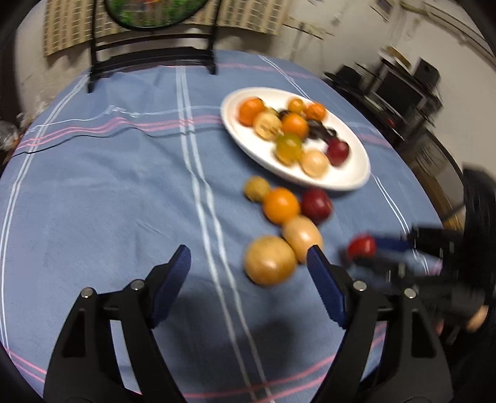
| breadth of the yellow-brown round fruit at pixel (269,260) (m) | 0.044 |
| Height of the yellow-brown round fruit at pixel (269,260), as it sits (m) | 0.027 |
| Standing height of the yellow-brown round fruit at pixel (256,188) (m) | 0.017 |
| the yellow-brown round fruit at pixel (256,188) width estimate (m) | 0.026 |
